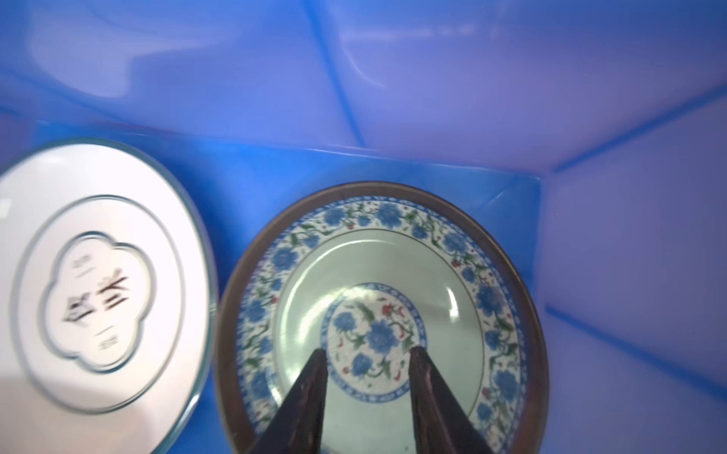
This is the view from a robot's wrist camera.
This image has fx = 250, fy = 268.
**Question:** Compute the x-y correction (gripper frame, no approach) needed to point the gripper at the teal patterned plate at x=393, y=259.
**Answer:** right: 0.6 inches, up: 0.4 inches

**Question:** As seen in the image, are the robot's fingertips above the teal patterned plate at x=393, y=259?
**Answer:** no

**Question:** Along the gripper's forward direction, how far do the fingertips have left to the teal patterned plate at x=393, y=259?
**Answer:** approx. 1.8 inches

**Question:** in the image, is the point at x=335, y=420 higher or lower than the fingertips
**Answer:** lower

